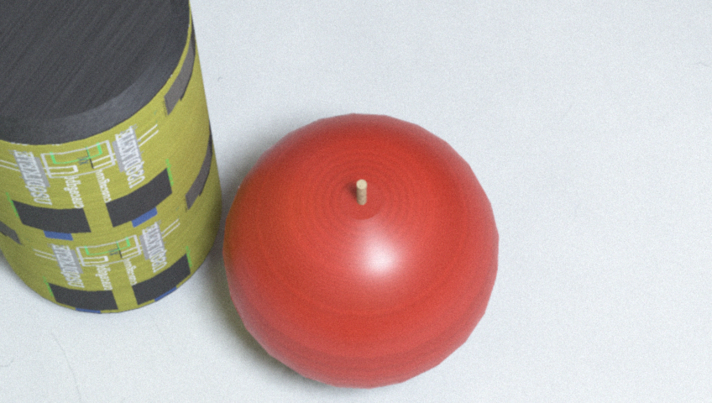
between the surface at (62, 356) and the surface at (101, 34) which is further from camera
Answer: surface at (62, 356)
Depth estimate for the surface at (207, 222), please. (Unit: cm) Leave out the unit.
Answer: 50.7
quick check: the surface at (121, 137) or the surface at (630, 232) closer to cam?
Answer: surface at (121, 137)
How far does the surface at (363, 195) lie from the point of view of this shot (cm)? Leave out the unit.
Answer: 45.4
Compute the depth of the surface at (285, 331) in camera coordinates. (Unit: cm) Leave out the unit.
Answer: 46.7
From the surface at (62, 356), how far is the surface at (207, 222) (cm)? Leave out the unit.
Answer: 5.7
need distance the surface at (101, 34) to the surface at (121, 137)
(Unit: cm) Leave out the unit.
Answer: 2.4
